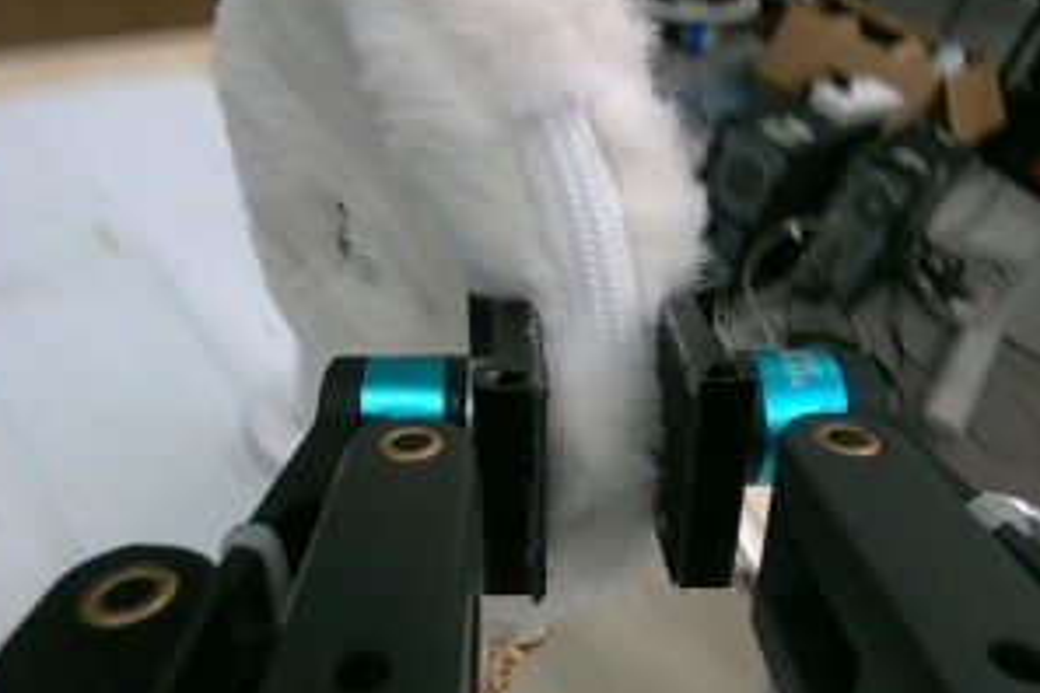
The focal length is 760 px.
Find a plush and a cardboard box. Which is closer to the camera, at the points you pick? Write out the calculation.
Plush: pixel (456, 131), depth ≈ 9.8 cm
Cardboard box: pixel (838, 40), depth ≈ 221.6 cm
Compare the depths: 9.8 < 221.6
Closer: plush
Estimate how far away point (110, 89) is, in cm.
50.4
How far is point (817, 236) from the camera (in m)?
1.554
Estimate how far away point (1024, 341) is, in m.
1.724
